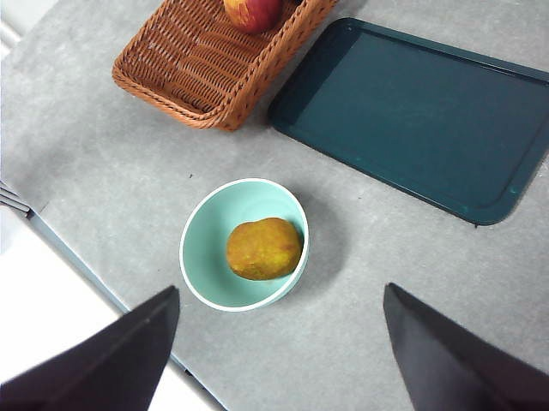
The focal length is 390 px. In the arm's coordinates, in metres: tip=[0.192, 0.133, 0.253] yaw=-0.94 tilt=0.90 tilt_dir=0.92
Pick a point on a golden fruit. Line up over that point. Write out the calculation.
Golden fruit: at (263, 248)
Where the gripper would land: (374, 364)
Gap right in the image ≈ -0.079 m
Gap up in the image ≈ 0.090 m
Image right, in the arm's axes = (cos(yaw), sin(yaw)) = (cos(-0.94), sin(-0.94)) = (0.590, -0.808)
Image up, in the arm's axes = (-sin(yaw), cos(yaw)) = (0.808, 0.590)
Move = gap right · image right + gap up · image up = -0.079 · (0.590, -0.808) + 0.090 · (0.808, 0.590) = (0.026, 0.117) m
Goal = tip + move = (0.192, 0.133) + (0.026, 0.117) = (0.218, 0.250) m
Length of the move = √(0.026² + 0.117²) = 0.120 m
Lined up before the move (within 0.02 m)? 0.120 ≥ 0.02, so no
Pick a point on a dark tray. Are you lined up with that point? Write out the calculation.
Dark tray: at (412, 112)
Where the gripper would land: (374, 364)
Gap right in the image ≈ 0.062 m
Gap up in the image ≈ 0.233 m
Image right, in the arm's axes = (cos(yaw), sin(yaw)) = (cos(-0.94), sin(-0.94)) = (0.590, -0.808)
Image up, in the arm's axes = (-sin(yaw), cos(yaw)) = (0.808, 0.590)
Move = gap right · image right + gap up · image up = 0.062 · (0.590, -0.808) + 0.233 · (0.808, 0.590) = (0.225, 0.087) m
Goal = tip + move = (0.192, 0.133) + (0.225, 0.087) = (0.417, 0.220) m
Length of the move = √(0.225² + 0.087²) = 0.241 m
Lined up (within 0.02 m)? 0.241 ≥ 0.02, so no
